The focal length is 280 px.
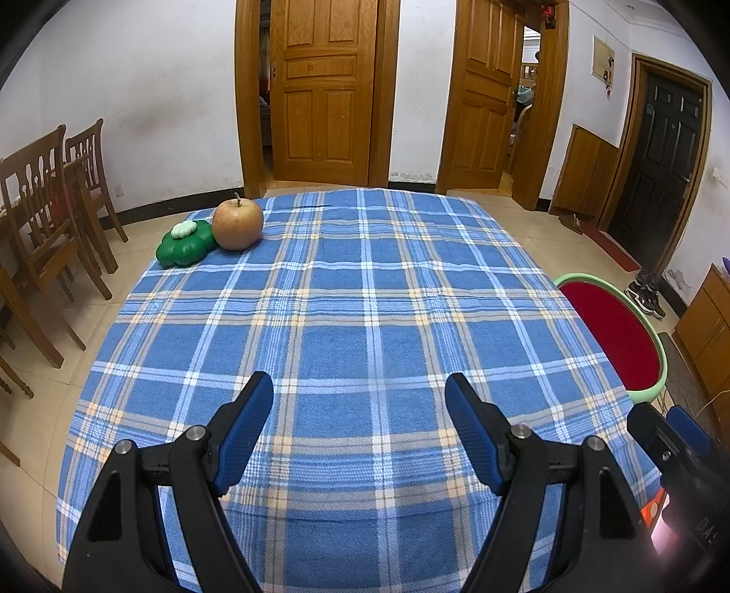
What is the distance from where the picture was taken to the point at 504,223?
1739 mm

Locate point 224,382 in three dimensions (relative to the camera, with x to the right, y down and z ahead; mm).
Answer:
(-107, 63, 194)

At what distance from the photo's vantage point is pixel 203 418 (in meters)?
0.169

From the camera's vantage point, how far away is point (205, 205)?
5.643ft

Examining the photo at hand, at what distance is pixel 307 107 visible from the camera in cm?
165.6

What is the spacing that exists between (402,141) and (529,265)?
1608mm

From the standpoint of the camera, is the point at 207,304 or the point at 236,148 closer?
the point at 207,304

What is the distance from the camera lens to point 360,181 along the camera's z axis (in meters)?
1.981

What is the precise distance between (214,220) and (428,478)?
34.1 cm

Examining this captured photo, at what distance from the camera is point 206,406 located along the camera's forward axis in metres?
0.177

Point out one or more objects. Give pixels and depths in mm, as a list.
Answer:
- apple (237, 225): 300 mm
- green flower-shaped container (186, 243): 300 mm
- blue plaid tablecloth (356, 319): 252 mm

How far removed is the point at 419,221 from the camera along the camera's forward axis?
40.6 centimetres

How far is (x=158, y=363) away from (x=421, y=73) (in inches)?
74.79

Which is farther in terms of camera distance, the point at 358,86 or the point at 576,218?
the point at 576,218

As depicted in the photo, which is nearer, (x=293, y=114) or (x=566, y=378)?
(x=566, y=378)

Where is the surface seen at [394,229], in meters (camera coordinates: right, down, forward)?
(0.046, -0.100, 0.378)

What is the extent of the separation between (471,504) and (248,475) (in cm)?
14.4

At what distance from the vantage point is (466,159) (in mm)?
2000
